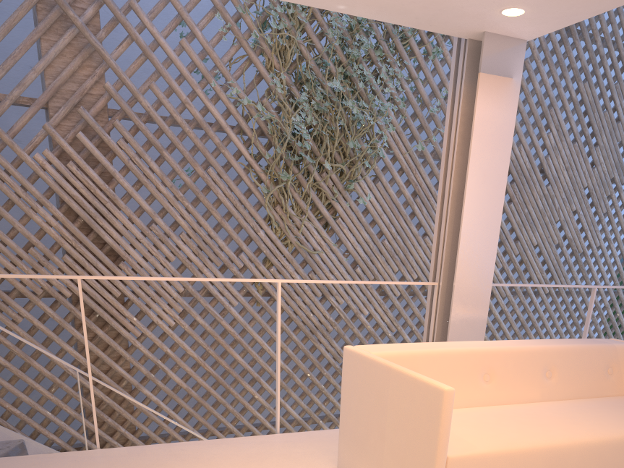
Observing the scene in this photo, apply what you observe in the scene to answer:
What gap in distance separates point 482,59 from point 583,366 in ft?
3.03

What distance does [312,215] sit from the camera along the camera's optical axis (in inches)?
140

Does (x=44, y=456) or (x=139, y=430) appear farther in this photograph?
(x=139, y=430)

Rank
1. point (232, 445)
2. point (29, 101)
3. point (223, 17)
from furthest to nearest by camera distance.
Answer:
point (223, 17)
point (29, 101)
point (232, 445)

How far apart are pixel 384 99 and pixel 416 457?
9.07ft

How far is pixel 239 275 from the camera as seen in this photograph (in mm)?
3354

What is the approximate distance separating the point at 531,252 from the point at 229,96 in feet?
7.45

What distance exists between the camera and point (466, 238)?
2039 mm

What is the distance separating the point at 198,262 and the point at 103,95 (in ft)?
2.57

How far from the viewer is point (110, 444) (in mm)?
3017

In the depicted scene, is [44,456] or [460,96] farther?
[460,96]

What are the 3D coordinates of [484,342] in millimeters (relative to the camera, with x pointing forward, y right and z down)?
(1737, 496, 288)

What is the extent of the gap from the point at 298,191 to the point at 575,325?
2514 millimetres

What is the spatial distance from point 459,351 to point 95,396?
7.13 ft

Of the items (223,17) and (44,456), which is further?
(223,17)

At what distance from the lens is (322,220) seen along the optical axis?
3.65 metres

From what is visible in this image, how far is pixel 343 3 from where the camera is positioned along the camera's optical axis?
6.23 ft

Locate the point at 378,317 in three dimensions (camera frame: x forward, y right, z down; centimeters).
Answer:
(378, 41, 47)

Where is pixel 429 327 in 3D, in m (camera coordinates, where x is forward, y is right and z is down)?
(2.16, 0.42, 0.31)

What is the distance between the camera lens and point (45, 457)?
1.61 meters

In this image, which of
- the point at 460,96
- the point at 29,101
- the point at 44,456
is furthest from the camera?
the point at 29,101

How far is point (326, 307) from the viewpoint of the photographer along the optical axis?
16.8ft

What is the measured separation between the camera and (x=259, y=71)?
343 centimetres
